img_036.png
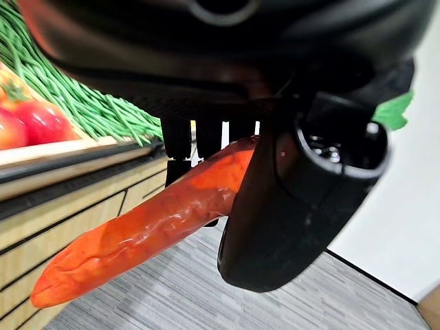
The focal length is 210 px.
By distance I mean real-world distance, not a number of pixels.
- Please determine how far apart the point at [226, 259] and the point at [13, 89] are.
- The vector from the point at [226, 259] to the point at [13, 89] has a length of 372 mm.
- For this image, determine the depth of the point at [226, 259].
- The distance between the lens and the point at [226, 259] is 84 mm.
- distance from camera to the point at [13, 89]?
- In this image, the depth of the point at [13, 89] is roughly 271 mm.
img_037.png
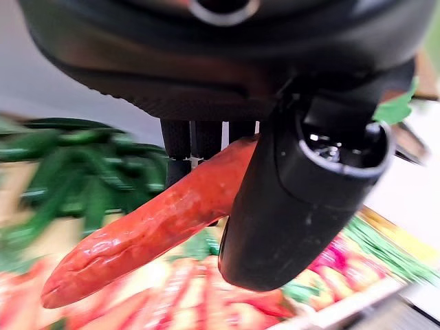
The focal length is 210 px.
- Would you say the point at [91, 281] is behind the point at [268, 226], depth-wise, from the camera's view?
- yes
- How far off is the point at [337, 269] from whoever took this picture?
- Measured from the camera, the point at [337, 269] is 442 mm away.
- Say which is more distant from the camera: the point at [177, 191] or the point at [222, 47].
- Ranking the point at [177, 191] and the point at [222, 47] by depth, the farther comes out as the point at [177, 191].
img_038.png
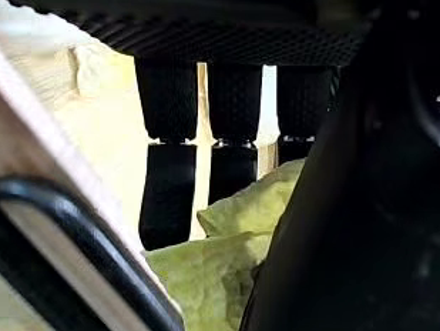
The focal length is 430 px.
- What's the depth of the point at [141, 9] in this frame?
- Relative to the camera, the point at [141, 9] sits at a depth of 68 mm.
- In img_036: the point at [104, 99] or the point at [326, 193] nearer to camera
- In the depth comparison of the point at [104, 99] and the point at [326, 193], the closer one is the point at [326, 193].
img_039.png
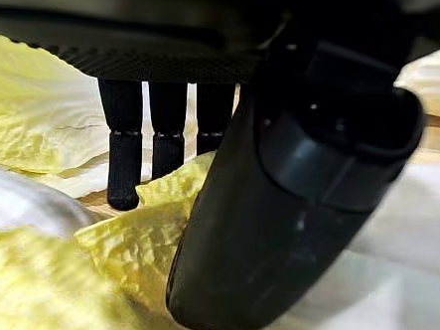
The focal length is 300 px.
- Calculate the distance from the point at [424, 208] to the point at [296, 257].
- From the point at [424, 208] to the point at [296, 257] it is 106 mm.
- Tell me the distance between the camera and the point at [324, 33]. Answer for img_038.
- Measured from the camera, the point at [324, 33] is 73 mm away.
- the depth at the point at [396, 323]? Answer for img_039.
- The z-distance from the camera to the point at [396, 323] is 107 mm.
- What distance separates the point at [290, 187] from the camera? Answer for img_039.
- The camera is separated from the point at [290, 187] by 55 mm.
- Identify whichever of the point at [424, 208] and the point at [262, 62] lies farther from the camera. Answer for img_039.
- Looking at the point at [424, 208] and the point at [262, 62], the one further back is the point at [424, 208].
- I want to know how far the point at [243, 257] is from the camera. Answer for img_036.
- The photo places the point at [243, 257] at a depth of 76 mm.
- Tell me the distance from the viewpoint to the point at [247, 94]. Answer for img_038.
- Relative to the camera, the point at [247, 94] sits at a depth of 137 mm.
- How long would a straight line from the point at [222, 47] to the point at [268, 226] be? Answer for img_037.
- The segment joining the point at [222, 47] and the point at [268, 226] has a length of 48 mm.
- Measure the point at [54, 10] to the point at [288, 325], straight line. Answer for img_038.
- distance from the point at [54, 10] to the point at [288, 325] is roughly 64 mm
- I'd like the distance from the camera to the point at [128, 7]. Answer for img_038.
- The range from the camera to the point at [128, 7] is 68 mm.
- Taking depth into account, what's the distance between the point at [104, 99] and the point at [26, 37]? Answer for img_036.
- The point at [104, 99] and the point at [26, 37] sit about 176 mm from each other.
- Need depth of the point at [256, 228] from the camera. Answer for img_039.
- In camera coordinates, the point at [256, 228] has a depth of 63 mm.
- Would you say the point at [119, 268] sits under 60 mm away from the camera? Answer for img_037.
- no
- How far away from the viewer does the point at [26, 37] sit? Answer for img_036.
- The depth of the point at [26, 37] is 402 mm.
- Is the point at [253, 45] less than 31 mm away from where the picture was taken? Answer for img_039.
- no
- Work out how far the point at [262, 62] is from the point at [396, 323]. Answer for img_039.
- The point at [262, 62] and the point at [396, 323] sit about 100 mm from each other.
